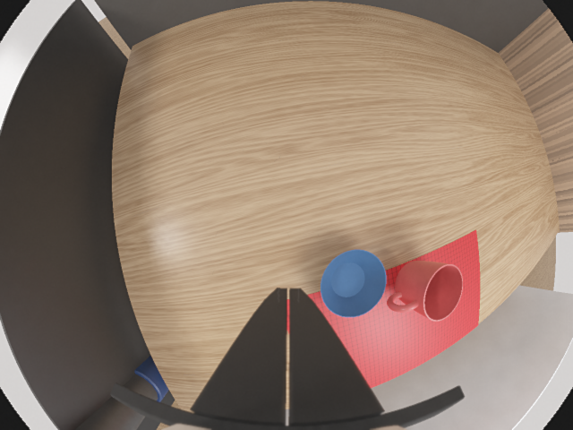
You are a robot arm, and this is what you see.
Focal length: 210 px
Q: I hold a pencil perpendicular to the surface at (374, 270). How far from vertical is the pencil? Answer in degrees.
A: 55
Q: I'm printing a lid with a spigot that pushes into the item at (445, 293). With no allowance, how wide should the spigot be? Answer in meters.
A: 0.08
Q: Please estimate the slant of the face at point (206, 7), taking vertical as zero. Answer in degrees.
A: 0
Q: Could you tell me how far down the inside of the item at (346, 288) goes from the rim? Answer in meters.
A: 0.03
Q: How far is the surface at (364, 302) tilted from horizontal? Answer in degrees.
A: 55
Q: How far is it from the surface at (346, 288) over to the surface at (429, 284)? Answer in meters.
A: 0.16
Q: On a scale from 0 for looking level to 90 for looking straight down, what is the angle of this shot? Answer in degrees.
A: 85
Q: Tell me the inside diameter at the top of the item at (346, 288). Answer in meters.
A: 0.09
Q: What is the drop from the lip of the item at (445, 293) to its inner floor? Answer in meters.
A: 0.08
